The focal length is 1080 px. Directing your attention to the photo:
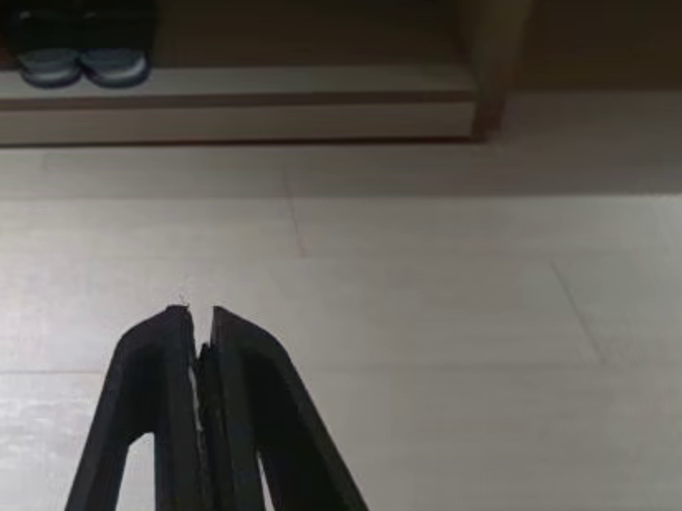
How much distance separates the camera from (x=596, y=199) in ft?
4.807

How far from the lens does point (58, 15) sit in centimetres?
148.6

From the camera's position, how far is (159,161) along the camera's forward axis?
1429 mm

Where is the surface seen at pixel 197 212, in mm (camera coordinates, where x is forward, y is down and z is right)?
(1342, -54, -179)

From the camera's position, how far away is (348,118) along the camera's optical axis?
1.489 m

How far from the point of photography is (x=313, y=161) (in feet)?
4.822

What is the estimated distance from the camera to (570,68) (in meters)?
1.743

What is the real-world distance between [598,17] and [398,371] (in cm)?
95.3

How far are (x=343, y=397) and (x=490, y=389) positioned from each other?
15.3cm

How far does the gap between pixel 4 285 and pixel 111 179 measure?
0.252 m

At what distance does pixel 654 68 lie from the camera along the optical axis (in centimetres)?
176.5

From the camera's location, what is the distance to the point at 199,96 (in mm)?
1430

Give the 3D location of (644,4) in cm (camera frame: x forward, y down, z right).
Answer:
(194.7, -39.8, 47.0)

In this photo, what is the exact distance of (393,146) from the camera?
152.1 centimetres

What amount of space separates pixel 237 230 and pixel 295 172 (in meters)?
0.153

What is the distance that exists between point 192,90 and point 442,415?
1.903 feet

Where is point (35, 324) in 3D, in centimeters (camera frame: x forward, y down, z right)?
(113.7, 7.2, -33.0)
